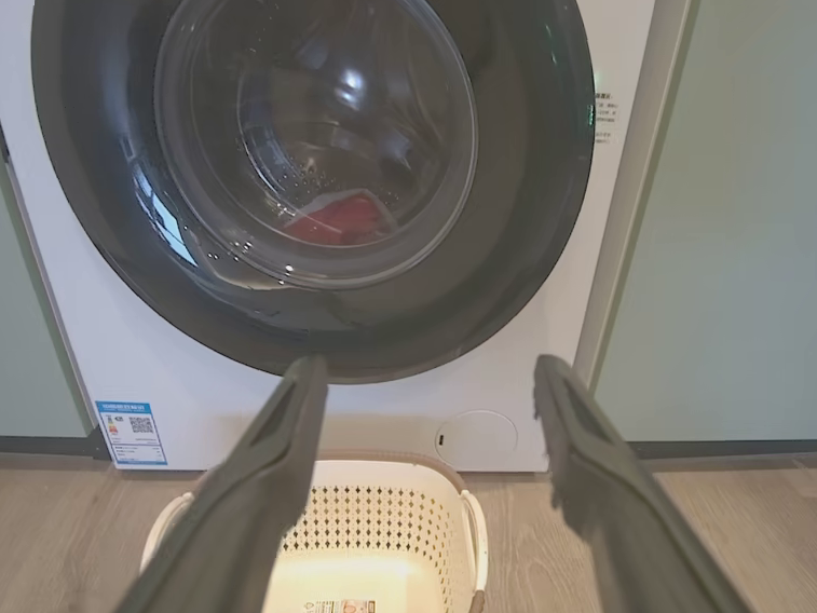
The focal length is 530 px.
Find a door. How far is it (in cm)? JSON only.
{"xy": [104, 205], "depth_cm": 51.4}
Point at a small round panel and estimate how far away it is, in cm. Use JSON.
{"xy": [477, 437], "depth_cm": 73.4}
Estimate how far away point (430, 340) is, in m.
0.585
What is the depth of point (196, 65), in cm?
49.5
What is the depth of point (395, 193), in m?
0.561
